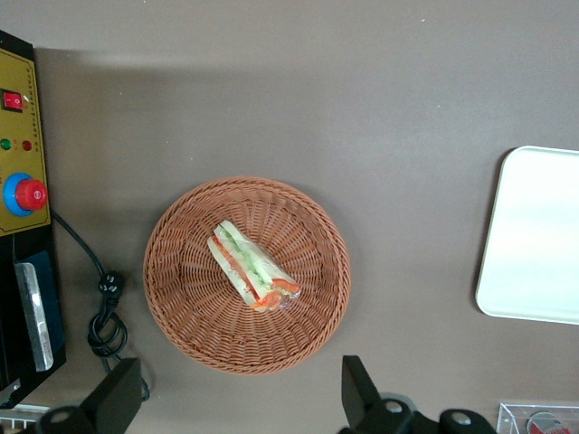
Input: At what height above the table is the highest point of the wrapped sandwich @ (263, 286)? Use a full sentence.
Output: Measured up from the table, the highest point of the wrapped sandwich @ (263, 286) is at 13.1 cm.
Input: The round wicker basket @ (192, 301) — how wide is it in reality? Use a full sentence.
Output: The span of the round wicker basket @ (192, 301) from edge to edge is 28.9 cm.
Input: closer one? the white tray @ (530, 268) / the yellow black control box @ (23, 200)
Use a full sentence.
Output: When the white tray @ (530, 268) and the yellow black control box @ (23, 200) are compared by distance to the camera, the closer is the yellow black control box.
